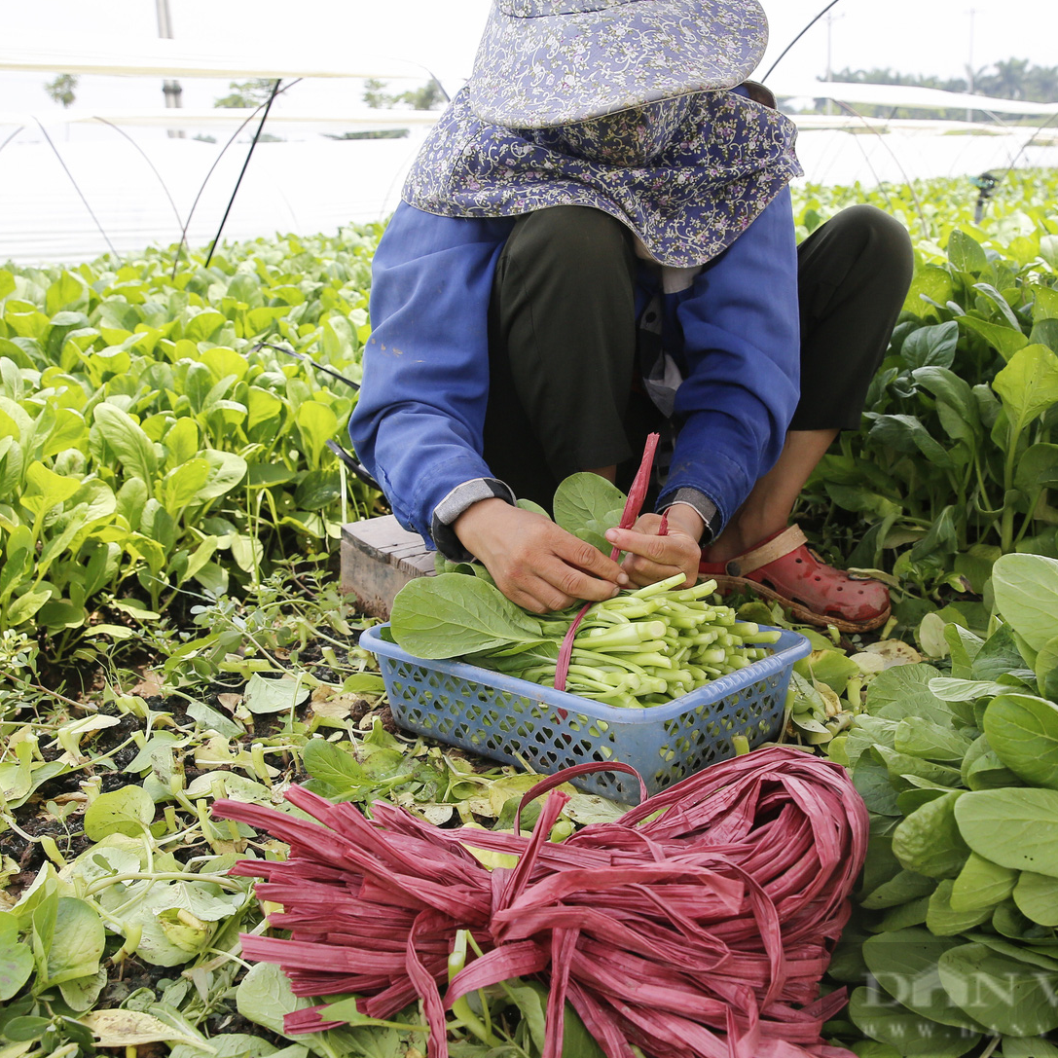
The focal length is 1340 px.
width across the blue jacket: 42 cm
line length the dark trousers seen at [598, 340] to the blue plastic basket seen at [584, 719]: 38 cm
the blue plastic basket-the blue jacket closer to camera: The blue plastic basket
